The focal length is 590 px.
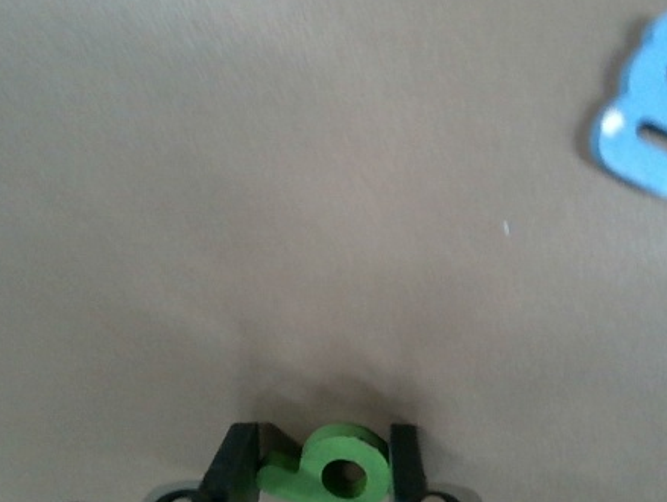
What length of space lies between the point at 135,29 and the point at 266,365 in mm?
91

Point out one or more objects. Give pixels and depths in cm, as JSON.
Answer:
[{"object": "green letter", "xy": [328, 473], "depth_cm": 15.4}]

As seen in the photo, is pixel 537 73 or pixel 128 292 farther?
pixel 128 292

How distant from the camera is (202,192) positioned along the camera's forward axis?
0.499 ft

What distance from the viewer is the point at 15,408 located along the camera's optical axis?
0.550 feet

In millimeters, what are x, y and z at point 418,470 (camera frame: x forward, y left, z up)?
(134, -20, -50)

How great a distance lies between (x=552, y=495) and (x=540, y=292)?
0.181 feet

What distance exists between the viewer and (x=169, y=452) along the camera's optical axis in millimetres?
164

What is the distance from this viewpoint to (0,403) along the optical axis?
168 mm

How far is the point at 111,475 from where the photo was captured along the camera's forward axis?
0.17m

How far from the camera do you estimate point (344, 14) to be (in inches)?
5.58

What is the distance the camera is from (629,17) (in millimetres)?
134

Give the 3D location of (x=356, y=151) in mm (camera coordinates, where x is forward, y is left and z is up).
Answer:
(146, -6, 25)

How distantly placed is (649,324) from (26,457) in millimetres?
173

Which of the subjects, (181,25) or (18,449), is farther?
(18,449)

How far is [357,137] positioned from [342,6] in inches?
1.22

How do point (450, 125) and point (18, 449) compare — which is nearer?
point (450, 125)

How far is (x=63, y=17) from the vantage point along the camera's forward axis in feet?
0.49
